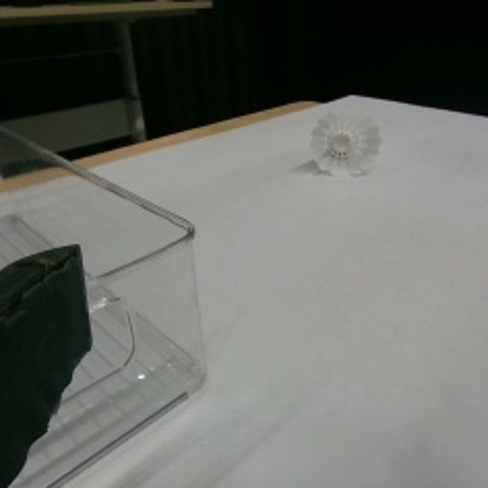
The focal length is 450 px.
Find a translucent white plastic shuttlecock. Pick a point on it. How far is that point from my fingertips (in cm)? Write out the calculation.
Where the fingertips would meet: at (305, 278), depth: about 11.4 cm
Translucent white plastic shuttlecock: at (348, 131), depth: about 42.3 cm
Forward = object depth - fingertip depth = 42.3 - 11.4 = 30.9 cm
Right of the fingertips: about 6.7 cm
Down from the fingertips: about -11.8 cm
Distance = sqrt(forward^2 + right^2 + down^2) = sqrt(30.9^2 + 6.7^2 + (-11.8)^2) = 33.7 cm
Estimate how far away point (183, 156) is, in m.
0.470
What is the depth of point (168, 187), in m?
0.403
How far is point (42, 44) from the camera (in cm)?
184.7
